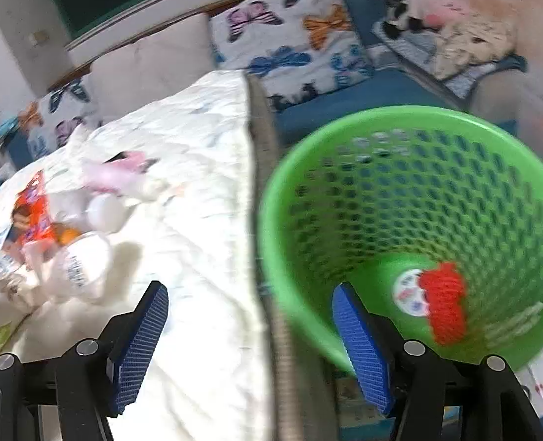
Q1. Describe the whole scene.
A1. A large green basket with holes in its sides stands next to a white quilted surface that looks like a bed, and a red item and a white item lie inside the basket. A pile of assorted small items sits on the left of the quilted surface, with patterned fabric and pillows in the background. Two black gripper fingers reach in from the bottom of the photo.

Q2. What's farther from the viewpoint: point (489, 222) or point (150, 105)?
A2. Point (150, 105)

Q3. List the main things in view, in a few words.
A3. Basket, white quilted cover, pillows, assorted small items, black gripper fingers

Q4. Camera distance of the green basket @ (276, 205) in meters?
A4. 0.239 metres

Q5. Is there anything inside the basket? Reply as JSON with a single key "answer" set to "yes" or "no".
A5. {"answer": "yes"}

Q6. How much more distant than point (187, 418) is point (197, 276) in meters?
A6. 0.075 metres

